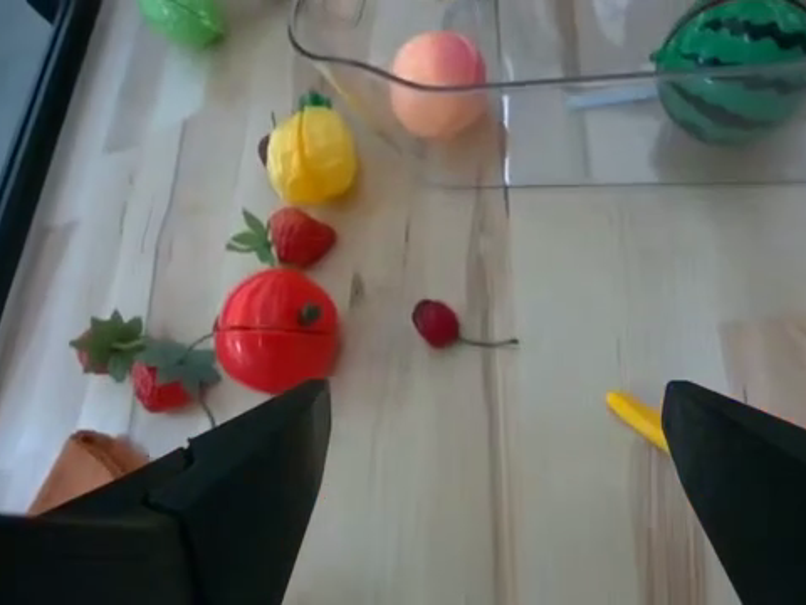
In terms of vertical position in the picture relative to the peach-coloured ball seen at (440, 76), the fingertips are further down.
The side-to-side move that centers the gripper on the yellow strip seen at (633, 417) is 6.5 centimeters to the right.
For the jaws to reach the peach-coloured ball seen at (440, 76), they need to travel 1.5 centimeters to the left, 7.1 centimeters up and 19.4 centimeters forward.
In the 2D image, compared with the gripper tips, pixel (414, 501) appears lower.
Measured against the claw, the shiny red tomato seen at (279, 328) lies left.
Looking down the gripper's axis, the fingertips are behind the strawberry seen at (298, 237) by 19.0 centimeters.
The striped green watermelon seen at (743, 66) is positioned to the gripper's right.
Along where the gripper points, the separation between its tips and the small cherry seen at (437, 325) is 13.9 centimeters.
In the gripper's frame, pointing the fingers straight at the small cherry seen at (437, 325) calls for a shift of 1.6 centimeters to the left and 3.9 centimeters down.
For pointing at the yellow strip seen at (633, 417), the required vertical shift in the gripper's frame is down.
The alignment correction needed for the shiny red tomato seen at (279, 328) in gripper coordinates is 8.7 centimeters to the left and 3.7 centimeters down.
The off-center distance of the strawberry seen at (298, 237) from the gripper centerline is 9.2 centimeters to the left.
